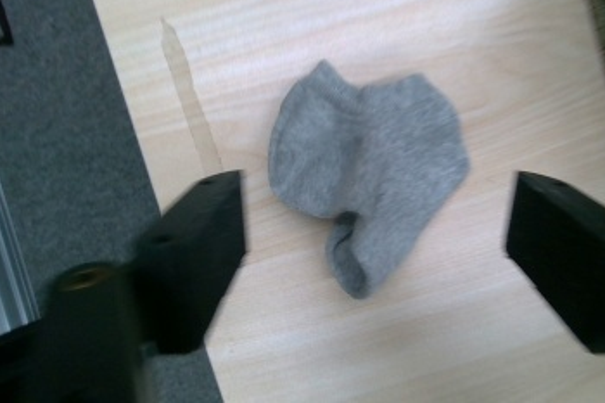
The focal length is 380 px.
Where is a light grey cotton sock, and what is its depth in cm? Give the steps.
Position in the image: (369, 165)
Endpoints: (287, 96), (427, 222)
Apparent size = √((427 − 287)² + (222 − 96)²) = 188 px
Actual size ≈ 8.9 cm
Depth = focal length × actual size ÷ apparent size = 380 × 8.9 ÷ 188 = 18.0 cm
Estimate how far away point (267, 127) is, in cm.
18.7
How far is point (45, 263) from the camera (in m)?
0.813
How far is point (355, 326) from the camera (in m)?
0.192
